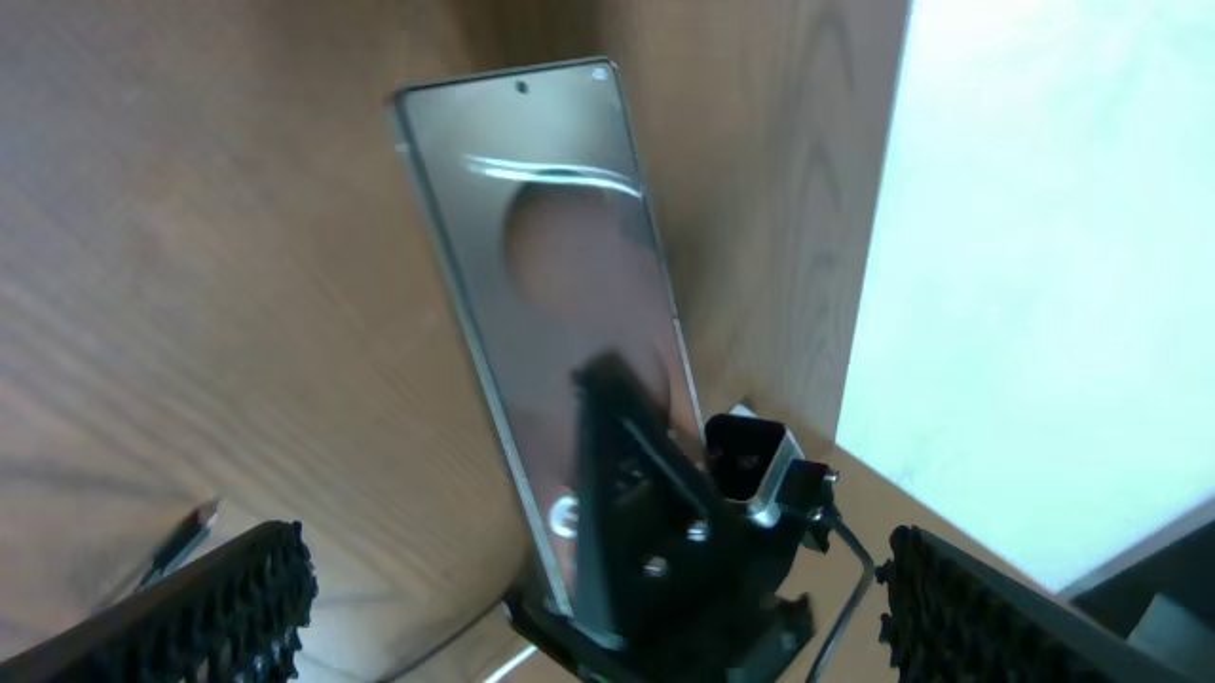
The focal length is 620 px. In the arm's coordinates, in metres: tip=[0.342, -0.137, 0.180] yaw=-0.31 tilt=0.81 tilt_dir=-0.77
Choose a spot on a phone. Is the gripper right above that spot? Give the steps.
Phone: pixel (517, 139)
Spot straight below the gripper: (197, 135)
Error right in the picture ~ 0.056 m
Error up in the picture ~ 0.016 m
Picture right, in the arm's axes = (cos(yaw), sin(yaw)) = (cos(-0.31), sin(-0.31)) = (0.952, -0.305)
Picture up, in the arm's axes = (-sin(yaw), cos(yaw)) = (0.305, 0.952)
Move = error right * picture right + error up * picture up = 0.056 * (0.952, -0.305) + 0.016 * (0.305, 0.952) = (0.058, -0.002) m
New position = tip + move = (0.342, -0.137) + (0.058, -0.002) = (0.400, -0.139) m
Distance to move = sqrt(0.058**2 + (-0.002)**2) = 0.058 m
Lined up (within 0.02 m)? 0.058 >= 0.02, so no
